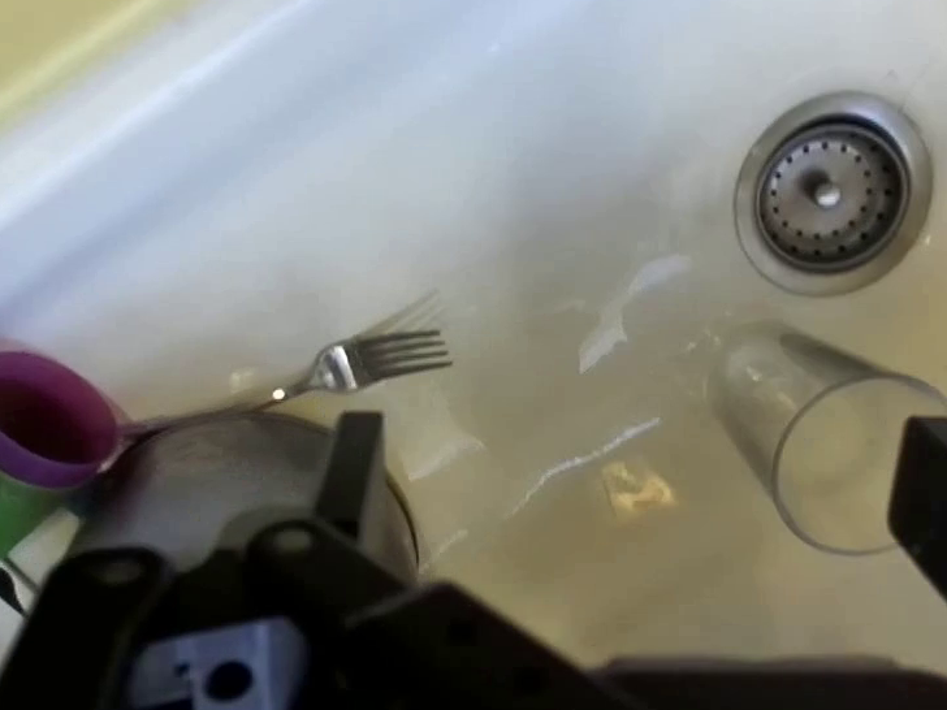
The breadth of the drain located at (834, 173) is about 10.8 centimeters.
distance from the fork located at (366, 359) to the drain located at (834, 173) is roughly 27.4 centimeters
